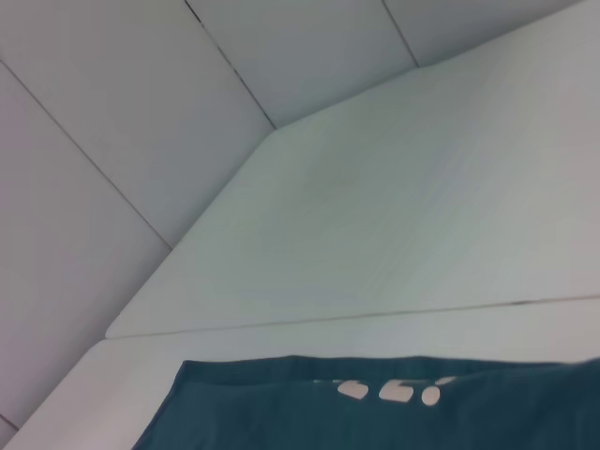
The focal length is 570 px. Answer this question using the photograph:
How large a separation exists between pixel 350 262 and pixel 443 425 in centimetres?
26.7

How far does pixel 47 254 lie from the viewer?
3.043 feet

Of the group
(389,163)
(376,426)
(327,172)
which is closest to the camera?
(376,426)

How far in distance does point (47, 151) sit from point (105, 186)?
4.31 inches

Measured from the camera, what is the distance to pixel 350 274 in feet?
2.035

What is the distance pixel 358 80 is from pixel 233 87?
0.289 m

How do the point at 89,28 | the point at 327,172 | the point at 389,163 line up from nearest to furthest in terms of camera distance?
the point at 389,163
the point at 327,172
the point at 89,28

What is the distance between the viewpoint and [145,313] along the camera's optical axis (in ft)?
2.925

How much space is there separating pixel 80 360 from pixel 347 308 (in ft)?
1.745

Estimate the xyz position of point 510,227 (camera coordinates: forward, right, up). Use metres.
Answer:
(0.520, 0.187, 0.000)

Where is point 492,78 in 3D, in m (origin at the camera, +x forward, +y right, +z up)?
(0.794, 0.260, 0.207)

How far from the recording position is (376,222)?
67.5cm

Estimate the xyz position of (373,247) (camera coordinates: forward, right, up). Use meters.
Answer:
(0.633, 0.076, -0.023)

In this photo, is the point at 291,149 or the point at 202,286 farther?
the point at 291,149

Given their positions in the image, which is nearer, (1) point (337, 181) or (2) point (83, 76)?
(1) point (337, 181)

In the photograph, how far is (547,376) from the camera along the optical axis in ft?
1.234

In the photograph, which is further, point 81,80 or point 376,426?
point 81,80

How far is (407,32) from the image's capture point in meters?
0.973

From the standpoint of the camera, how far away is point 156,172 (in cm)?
108.0

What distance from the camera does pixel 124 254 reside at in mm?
1018

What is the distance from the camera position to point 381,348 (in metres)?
0.496

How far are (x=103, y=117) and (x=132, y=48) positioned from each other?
15.3cm

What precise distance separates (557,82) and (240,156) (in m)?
0.696
